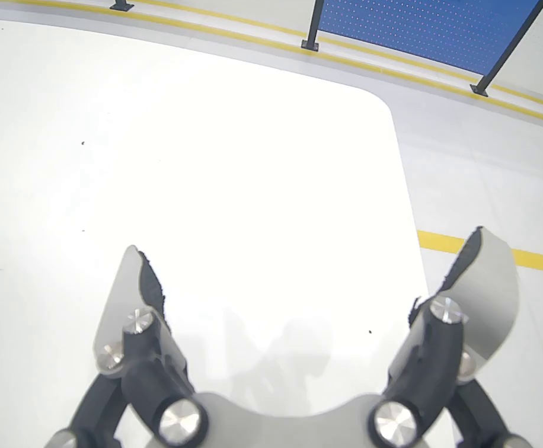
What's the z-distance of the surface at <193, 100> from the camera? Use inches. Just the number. 14.1
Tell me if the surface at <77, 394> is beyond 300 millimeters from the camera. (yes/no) No
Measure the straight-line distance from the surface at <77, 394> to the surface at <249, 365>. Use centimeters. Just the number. 10.8
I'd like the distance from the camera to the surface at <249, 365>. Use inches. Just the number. 7.6
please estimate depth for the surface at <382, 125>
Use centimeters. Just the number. 38.5
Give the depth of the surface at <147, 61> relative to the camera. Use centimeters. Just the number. 39.3
